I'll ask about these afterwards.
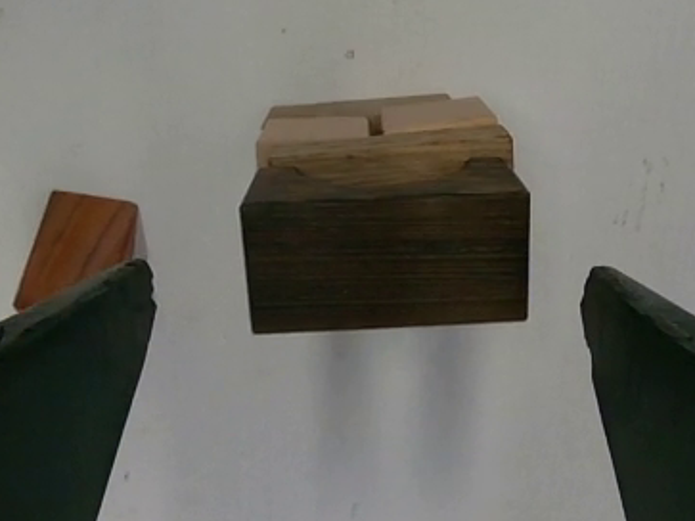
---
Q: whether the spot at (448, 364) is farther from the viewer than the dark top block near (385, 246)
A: Yes.
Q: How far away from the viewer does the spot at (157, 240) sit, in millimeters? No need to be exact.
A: 268 millimetres.
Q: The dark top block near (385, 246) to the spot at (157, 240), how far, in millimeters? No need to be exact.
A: 135 millimetres.
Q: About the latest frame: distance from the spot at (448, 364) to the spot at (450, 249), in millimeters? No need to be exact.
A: 139 millimetres.
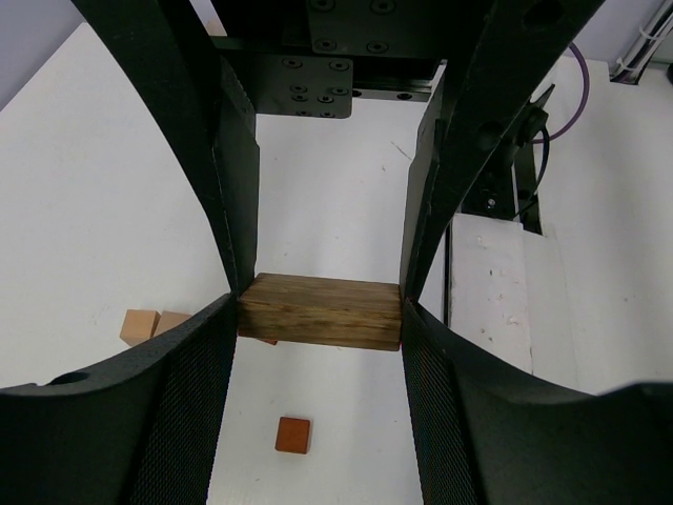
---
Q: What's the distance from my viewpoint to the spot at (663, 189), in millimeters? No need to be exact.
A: 594 millimetres.
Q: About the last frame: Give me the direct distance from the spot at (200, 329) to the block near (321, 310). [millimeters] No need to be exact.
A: 48 millimetres.
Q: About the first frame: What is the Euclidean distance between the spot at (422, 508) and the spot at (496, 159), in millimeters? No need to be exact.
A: 185 millimetres.
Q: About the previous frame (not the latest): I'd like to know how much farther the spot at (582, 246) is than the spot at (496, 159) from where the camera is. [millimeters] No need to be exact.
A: 94 millimetres.
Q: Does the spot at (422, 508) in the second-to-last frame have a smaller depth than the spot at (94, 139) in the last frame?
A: Yes.
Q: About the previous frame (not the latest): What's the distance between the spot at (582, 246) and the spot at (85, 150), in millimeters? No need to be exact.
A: 176 millimetres.
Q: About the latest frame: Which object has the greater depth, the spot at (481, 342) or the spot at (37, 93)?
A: The spot at (37, 93).
